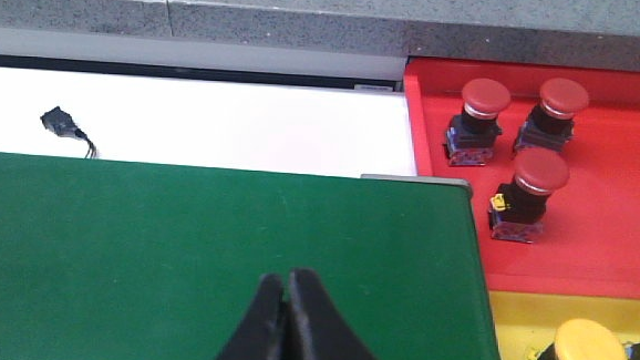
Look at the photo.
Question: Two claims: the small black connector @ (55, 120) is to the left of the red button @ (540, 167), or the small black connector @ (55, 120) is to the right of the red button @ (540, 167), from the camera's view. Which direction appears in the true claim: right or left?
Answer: Left

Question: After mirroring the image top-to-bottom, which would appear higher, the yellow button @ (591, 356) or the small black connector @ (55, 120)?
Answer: The yellow button

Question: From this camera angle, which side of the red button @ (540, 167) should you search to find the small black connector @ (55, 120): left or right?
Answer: Left

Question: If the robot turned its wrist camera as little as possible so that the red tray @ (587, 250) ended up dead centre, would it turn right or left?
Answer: Right

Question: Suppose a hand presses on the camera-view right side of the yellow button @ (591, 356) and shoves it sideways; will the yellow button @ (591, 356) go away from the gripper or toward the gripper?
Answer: Toward the gripper

